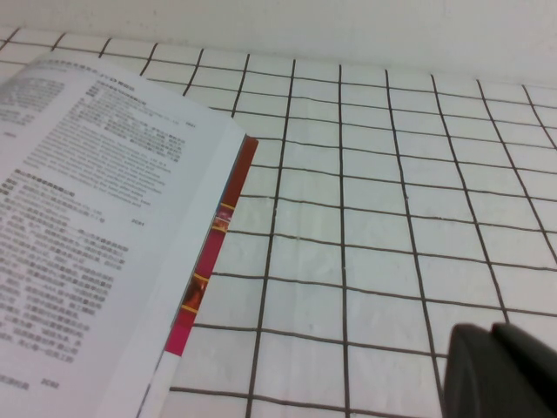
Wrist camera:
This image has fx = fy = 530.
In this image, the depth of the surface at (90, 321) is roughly 28 centimeters.
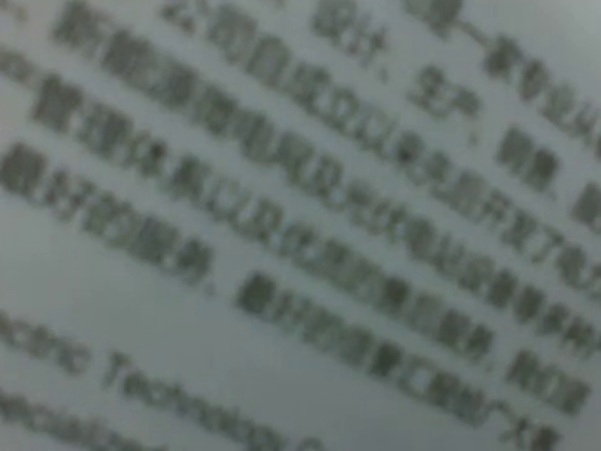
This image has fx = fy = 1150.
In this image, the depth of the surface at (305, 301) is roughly 10 centimeters.
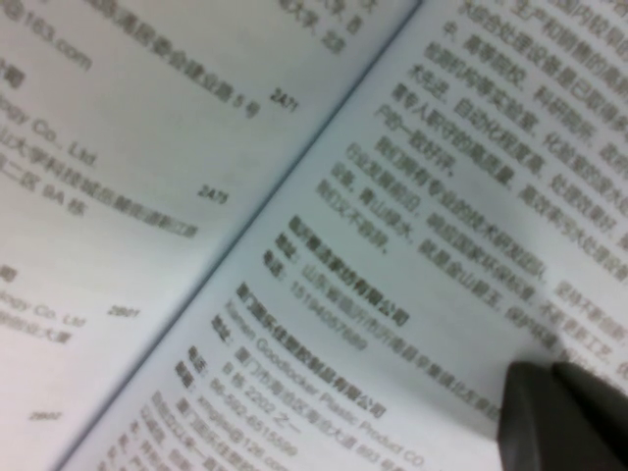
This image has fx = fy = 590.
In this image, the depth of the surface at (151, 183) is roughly 13 centimeters.
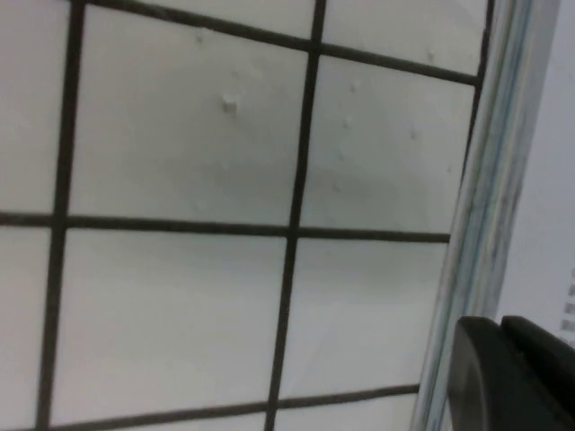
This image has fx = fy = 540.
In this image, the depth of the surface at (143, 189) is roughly 30 centimeters.
